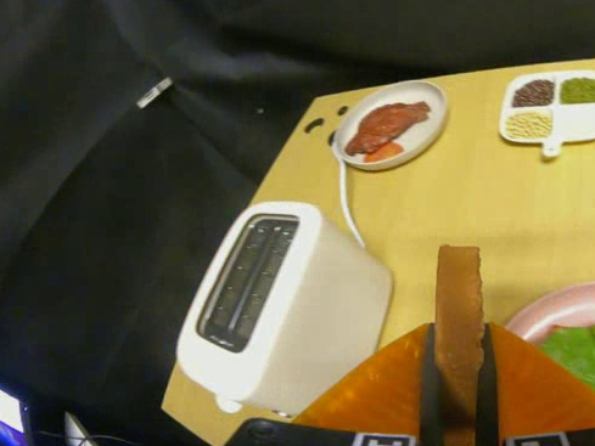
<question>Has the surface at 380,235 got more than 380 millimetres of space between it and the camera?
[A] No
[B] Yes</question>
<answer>[B]</answer>
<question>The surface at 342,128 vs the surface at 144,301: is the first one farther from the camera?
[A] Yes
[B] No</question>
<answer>[B]</answer>
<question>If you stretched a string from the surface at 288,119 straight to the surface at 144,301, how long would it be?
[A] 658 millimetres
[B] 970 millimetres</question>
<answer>[A]</answer>
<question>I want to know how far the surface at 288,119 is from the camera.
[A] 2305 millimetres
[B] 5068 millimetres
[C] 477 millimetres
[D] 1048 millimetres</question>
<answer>[D]</answer>
